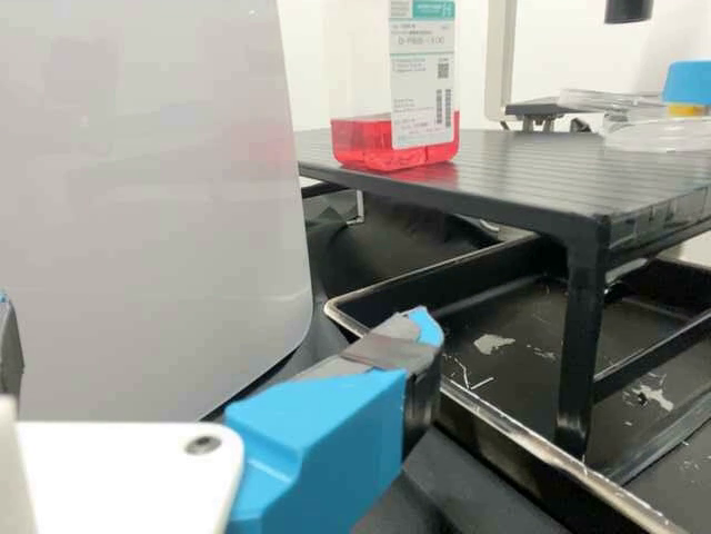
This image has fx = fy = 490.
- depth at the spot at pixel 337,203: 872 mm
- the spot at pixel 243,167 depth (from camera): 326 mm
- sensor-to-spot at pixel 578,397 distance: 222 mm
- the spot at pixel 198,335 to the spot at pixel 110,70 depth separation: 69 mm
